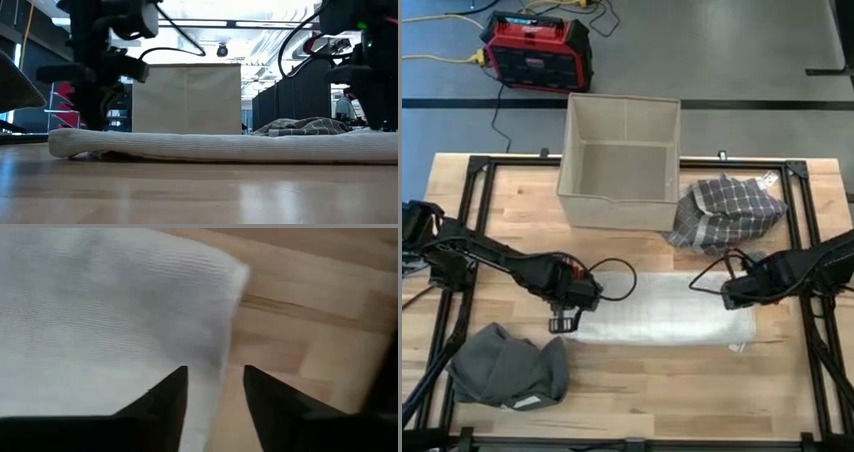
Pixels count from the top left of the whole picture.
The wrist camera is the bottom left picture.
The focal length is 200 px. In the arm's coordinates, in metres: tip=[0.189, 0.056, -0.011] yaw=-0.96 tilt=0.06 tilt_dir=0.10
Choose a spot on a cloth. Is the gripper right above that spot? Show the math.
Cloth: pixel (106, 308)
Going straight down, the gripper lands at: (216, 364)
Offset right in the image ~ -0.061 m
Offset up in the image ~ 0.033 m
Image right, in the arm's axes = (cos(yaw), sin(yaw)) = (cos(-0.96), sin(-0.96)) = (0.574, -0.819)
Image up, in the arm's axes = (-sin(yaw), cos(yaw)) = (0.819, 0.574)
Move = offset right * image right + offset up * image up = -0.061 * (0.574, -0.819) + 0.033 * (0.819, 0.574) = (-0.008, 0.069) m
Goal = tip + move = (0.189, 0.056) + (-0.008, 0.069) = (0.181, 0.125) m
Length of the move = sqrt((-0.008)**2 + 0.069**2) = 0.069 m
Lined up (within 0.02 m)? 0.069 >= 0.02, so no
